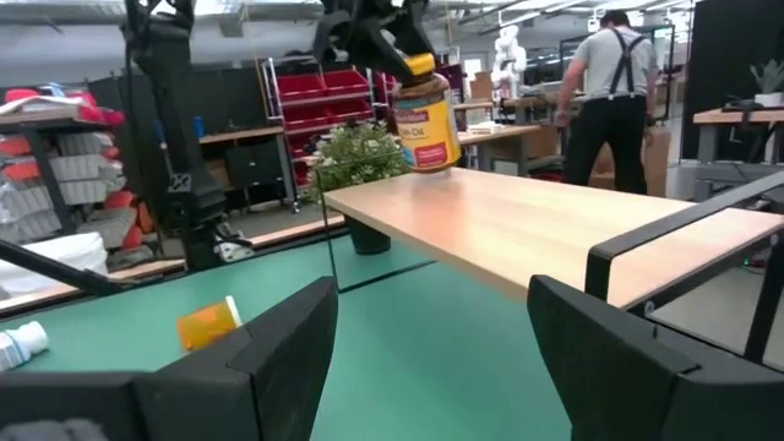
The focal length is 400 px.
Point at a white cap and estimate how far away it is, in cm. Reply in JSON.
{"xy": [31, 335], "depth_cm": 48.1}
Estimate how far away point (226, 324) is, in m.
0.451
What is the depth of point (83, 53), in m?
3.812
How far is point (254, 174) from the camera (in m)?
4.288
